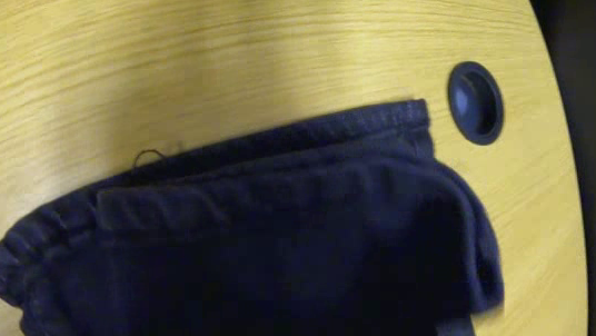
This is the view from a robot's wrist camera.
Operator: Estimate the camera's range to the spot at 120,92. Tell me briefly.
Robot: Depth: 114 millimeters.
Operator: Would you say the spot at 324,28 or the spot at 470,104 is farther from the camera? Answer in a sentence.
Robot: The spot at 470,104 is the more distant one.
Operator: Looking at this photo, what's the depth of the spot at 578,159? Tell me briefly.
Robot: Looks like 246 millimeters.
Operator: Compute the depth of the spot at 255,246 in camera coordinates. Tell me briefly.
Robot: Roughly 119 millimeters.
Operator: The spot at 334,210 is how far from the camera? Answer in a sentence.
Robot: The camera is 132 millimeters from the spot at 334,210.
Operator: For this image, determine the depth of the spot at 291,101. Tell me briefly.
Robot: Somewhere near 142 millimeters.
